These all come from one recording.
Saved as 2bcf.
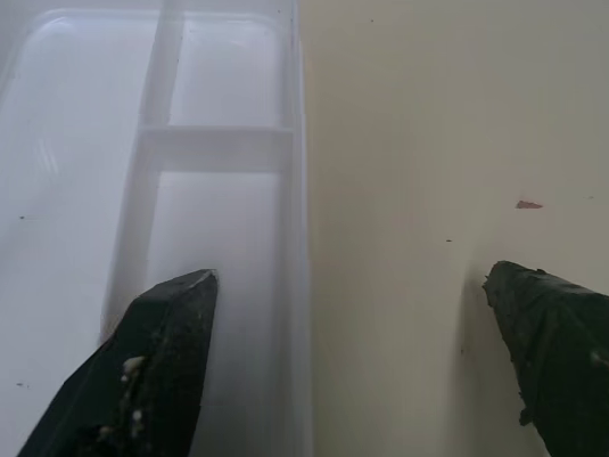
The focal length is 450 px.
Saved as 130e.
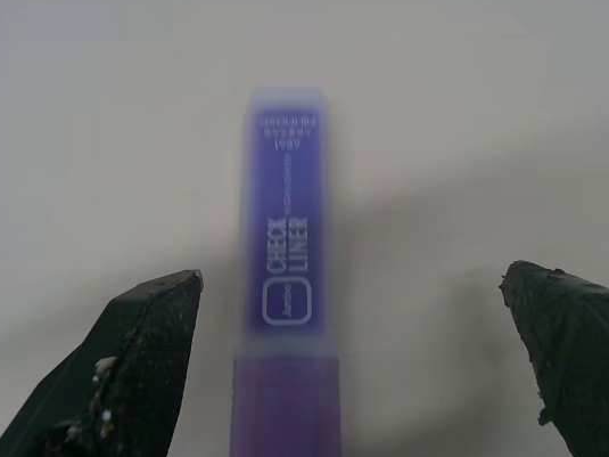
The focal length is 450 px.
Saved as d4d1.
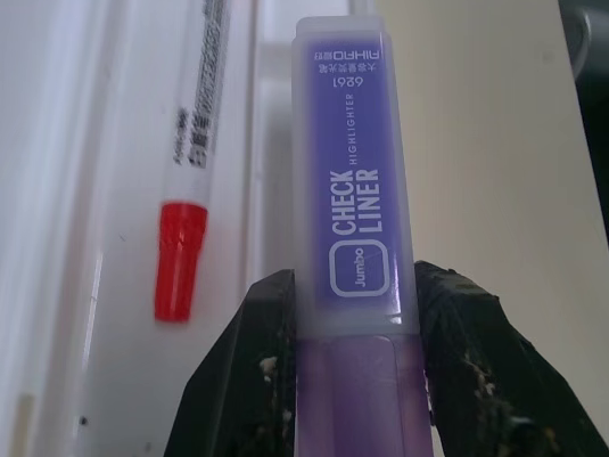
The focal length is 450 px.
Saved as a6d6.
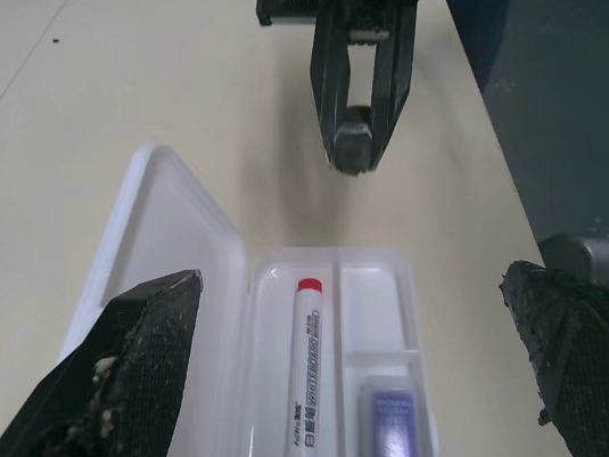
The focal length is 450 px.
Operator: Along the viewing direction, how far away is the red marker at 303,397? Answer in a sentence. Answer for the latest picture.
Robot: It's roughly 19.9 cm from the lens.
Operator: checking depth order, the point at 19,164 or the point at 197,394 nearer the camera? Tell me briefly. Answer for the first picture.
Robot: the point at 197,394
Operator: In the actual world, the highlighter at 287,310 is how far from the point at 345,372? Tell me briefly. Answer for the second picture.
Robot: approx 2.2 cm
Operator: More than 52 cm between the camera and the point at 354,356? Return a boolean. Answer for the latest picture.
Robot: false
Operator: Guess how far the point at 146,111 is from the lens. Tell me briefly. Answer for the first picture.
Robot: About 12.0 cm.
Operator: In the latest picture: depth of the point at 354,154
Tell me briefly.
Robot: Maybe 16.3 cm.
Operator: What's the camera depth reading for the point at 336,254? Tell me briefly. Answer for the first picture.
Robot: Roughly 10.6 cm from the viewpoint.
